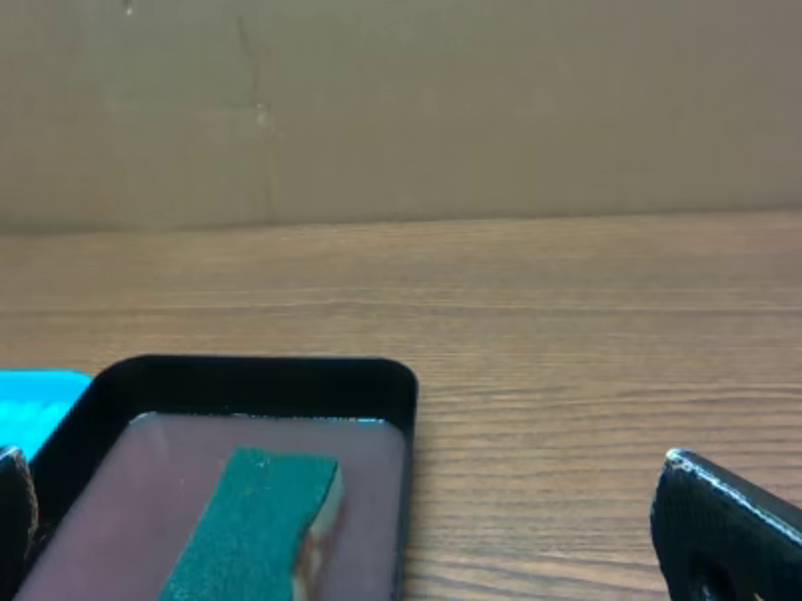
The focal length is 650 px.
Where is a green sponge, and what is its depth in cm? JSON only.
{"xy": [250, 560], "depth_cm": 26.4}
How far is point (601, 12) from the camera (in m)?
0.52
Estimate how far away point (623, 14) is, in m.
0.52
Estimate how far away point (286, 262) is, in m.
0.58
